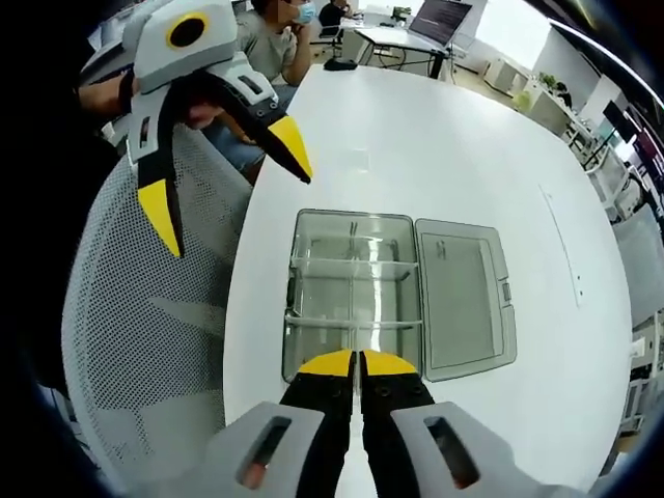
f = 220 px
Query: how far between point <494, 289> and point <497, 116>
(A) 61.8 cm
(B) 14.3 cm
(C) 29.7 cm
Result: A
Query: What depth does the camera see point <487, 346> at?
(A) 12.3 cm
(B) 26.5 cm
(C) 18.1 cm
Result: C
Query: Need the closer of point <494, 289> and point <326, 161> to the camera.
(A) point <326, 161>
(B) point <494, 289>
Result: B
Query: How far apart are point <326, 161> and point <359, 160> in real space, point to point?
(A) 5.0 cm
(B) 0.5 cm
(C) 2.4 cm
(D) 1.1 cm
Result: A
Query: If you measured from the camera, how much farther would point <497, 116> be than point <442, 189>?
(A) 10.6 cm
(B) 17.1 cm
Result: B
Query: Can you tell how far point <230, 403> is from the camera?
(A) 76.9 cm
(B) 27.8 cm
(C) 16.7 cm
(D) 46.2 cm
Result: C
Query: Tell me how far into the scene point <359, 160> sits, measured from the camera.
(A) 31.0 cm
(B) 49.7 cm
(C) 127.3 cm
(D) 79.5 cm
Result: A
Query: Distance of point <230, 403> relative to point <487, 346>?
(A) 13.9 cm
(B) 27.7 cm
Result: B
